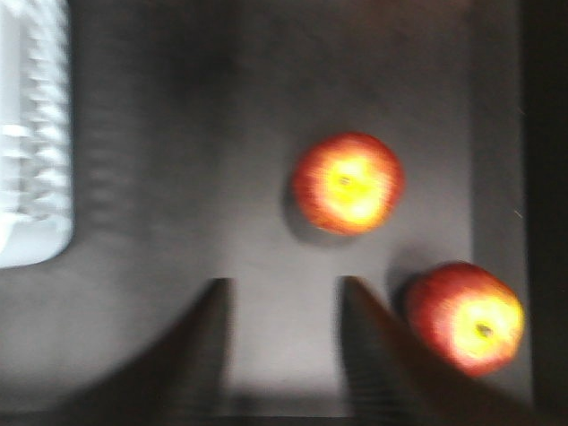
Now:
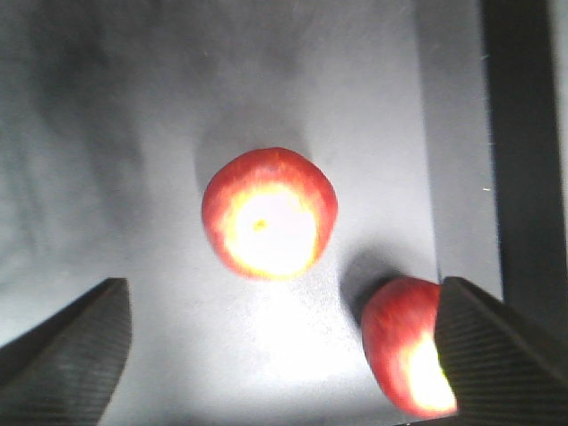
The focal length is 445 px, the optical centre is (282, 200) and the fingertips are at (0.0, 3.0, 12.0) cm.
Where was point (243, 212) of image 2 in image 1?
[336, 167]
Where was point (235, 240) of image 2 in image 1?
[325, 186]
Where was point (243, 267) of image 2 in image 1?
[324, 210]
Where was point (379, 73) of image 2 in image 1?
[439, 110]
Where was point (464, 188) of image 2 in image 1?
[500, 208]
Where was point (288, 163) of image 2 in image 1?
[374, 142]
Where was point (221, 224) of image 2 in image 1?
[317, 173]
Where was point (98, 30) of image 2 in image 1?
[235, 47]
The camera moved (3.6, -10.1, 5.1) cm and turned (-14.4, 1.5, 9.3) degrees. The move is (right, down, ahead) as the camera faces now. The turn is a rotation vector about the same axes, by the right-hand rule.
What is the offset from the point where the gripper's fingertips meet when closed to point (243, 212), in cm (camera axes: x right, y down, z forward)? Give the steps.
Match in image 1: (336, 167)
Lens distortion: small
With the camera's turn undone = (336, 167) rotated by (14.4, -1.5, -9.3) degrees = (311, 43)
Parallax in y = 43 - 212 = -169 px
Pixels from centre = 43 - 200 = -157 px
Depth = (focal length * move down - pixels from centre * move ahead) / parallax = (445 * (-10.1) - (-157) * 5.1) / (-169) = (-4494.5 - (-800.7)) / (-169) = -3693.8 / (-169) = 21.9 cm
Right of the camera = (x - centre x) * depth / focal length = (243 - 282) * 21.9 / 445 = -1.9 cm
Down from the camera = (y - centre y) * depth / focal length = (212 - 200) * 21.9 / 445 = 0.6 cm
Offset = (right, down, depth) - fingertips = (-1.9, 0.6, 21.9) - (0.0, 3.0, 12.0) = (-1.9, -2.4, 9.9) cm
Is that point where the fingertips would close? no
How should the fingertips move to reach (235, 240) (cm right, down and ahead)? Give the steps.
Match in image 1: (325, 186)
Lens distortion: small
With the camera's turn undone = (325, 186) rotated by (14.4, -1.5, -9.3) degrees = (303, 65)
Parallax in y = 65 - 240 = -175 px
Pixels from centre = 65 - 200 = -135 px
Depth = (focal length * move down - pixels from centre * move ahead) / parallax = (445 * (-10.1) - (-135) * 5.1) / (-175) = (-4494.5 - (-688.5)) / (-175) = -3806 / (-175) = 21.7 cm
Right of the camera = (x - centre x) * depth / focal length = (235 - 282) * 21.7 / 445 = -2.3 cm
Down from the camera = (y - centre y) * depth / focal length = (240 - 200) * 21.7 / 445 = 2.0 cm
Offset = (right, down, depth) - fingertips = (-2.3, 2.0, 21.7) - (0.0, 3.0, 12.0) = (-2.3, -1.0, 9.7) cm
Is that point where the fingertips would close? no
